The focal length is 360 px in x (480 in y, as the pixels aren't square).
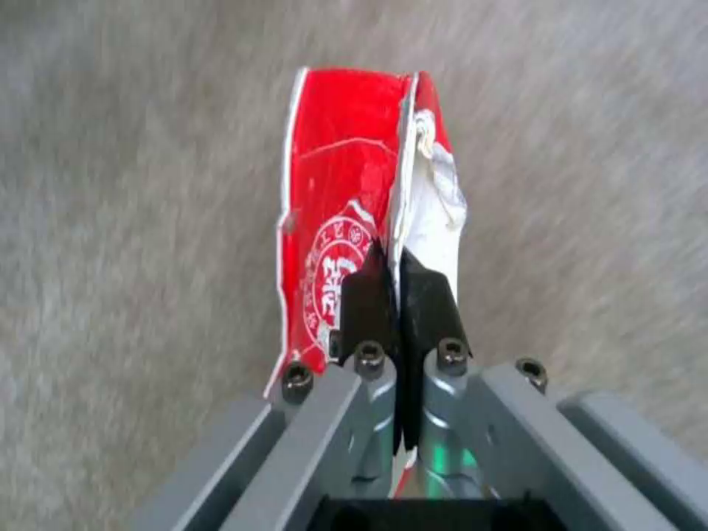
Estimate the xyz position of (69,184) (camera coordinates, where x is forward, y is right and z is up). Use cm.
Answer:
(21.6, -17.4, 3.8)

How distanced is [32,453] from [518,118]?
12.82 inches

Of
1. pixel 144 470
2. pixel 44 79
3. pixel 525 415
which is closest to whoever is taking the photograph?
pixel 525 415

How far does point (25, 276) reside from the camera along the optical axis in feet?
0.67

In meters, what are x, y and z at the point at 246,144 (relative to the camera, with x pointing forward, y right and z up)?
(0.230, -0.070, 0.059)

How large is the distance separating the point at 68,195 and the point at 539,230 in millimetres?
294

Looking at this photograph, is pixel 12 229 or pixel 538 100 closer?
pixel 12 229

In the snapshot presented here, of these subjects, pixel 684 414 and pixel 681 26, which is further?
pixel 681 26

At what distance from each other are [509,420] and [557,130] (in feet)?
0.75

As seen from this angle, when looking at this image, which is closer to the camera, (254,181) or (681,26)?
(254,181)

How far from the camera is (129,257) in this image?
0.21 m

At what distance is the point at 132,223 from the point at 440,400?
20.4 centimetres

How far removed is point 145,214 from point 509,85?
252 mm

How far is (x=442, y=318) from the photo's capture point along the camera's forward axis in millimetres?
106

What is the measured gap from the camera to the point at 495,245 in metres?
0.23

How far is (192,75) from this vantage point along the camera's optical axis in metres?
0.24

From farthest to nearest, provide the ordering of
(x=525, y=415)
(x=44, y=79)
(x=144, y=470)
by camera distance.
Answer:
1. (x=44, y=79)
2. (x=144, y=470)
3. (x=525, y=415)

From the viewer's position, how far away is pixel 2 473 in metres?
0.18

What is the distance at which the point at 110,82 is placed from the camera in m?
0.23

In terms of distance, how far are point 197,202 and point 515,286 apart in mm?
201

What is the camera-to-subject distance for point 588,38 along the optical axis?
26.9 cm

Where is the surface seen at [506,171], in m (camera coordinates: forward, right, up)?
(0.240, 0.101, 0.048)

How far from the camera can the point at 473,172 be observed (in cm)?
23.8
